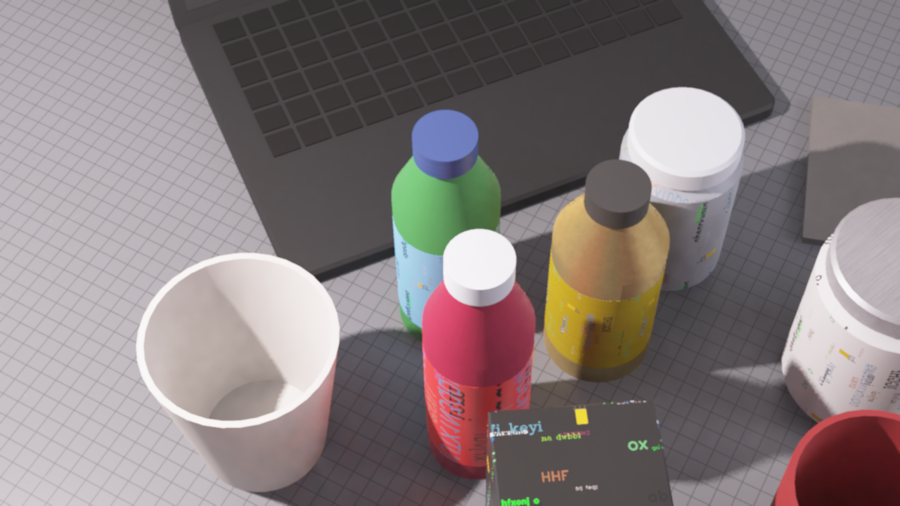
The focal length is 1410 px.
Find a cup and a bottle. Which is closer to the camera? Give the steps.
Cup: pixel (245, 365), depth ≈ 72.1 cm
Bottle: pixel (474, 349), depth ≈ 60.6 cm
Compare the depths: 60.6 < 72.1
Closer to the camera: bottle
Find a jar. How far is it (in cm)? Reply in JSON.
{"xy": [688, 174], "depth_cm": 67.9}
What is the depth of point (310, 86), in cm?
83.3
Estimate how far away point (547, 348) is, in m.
0.743
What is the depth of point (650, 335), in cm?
72.8
